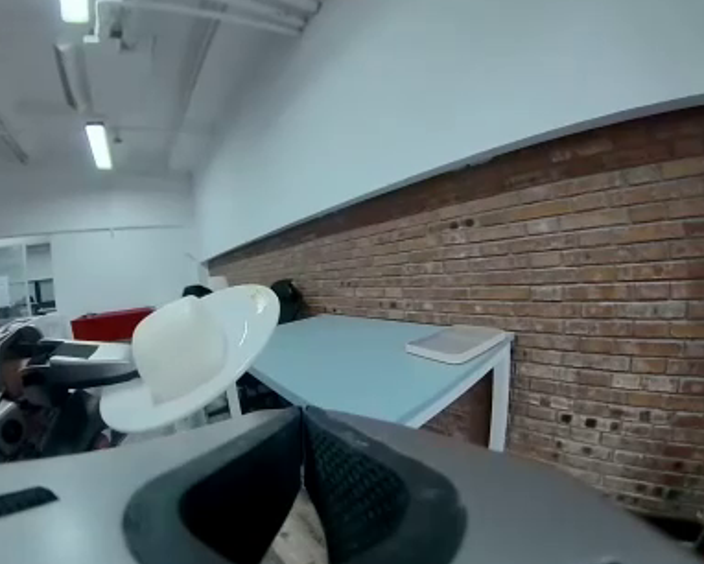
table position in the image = (363, 364)
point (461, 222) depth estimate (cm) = 118
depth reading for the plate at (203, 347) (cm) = 16
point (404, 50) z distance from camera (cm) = 106
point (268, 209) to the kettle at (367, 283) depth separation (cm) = Kettle not visible.
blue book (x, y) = Not in frame.
